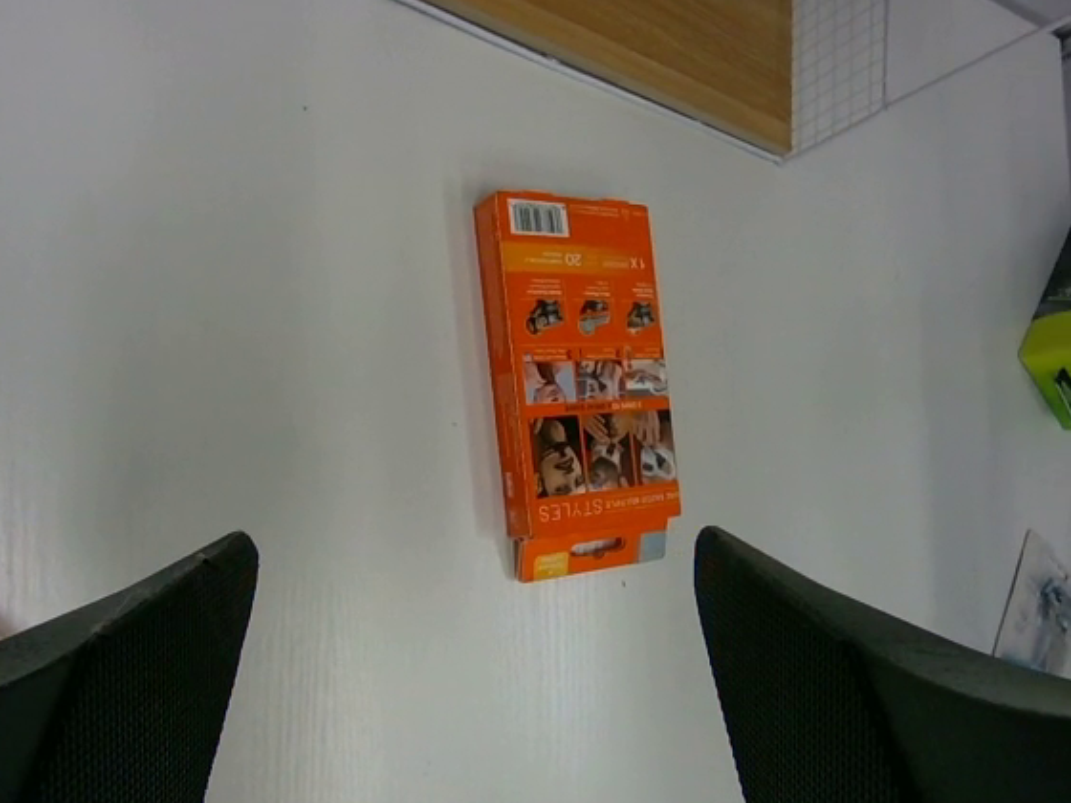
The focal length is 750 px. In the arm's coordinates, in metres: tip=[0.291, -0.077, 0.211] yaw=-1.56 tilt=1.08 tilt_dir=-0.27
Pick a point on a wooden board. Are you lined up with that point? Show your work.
Wooden board: at (704, 52)
Going straight down, the gripper lands at: (256, 550)
Gap right in the image ≈ 0.260 m
Gap up in the image ≈ 0.309 m
Image right, in the arm's axes = (cos(yaw), sin(yaw)) = (cos(-1.56), sin(-1.56)) = (0.011, -1.000)
Image up, in the arm's axes = (-sin(yaw), cos(yaw)) = (1.000, 0.011)
Move = gap right * image right + gap up * image up = 0.260 * (0.011, -1.000) + 0.309 * (1.000, 0.011) = (0.312, -0.257) m
New position = tip + move = (0.291, -0.077) + (0.312, -0.257) = (0.603, -0.334) m
Length of the move = sqrt(0.312^2 + (-0.257)^2) = 0.404 m
Lined up (within 0.02 m)? 0.404 >= 0.02, so no
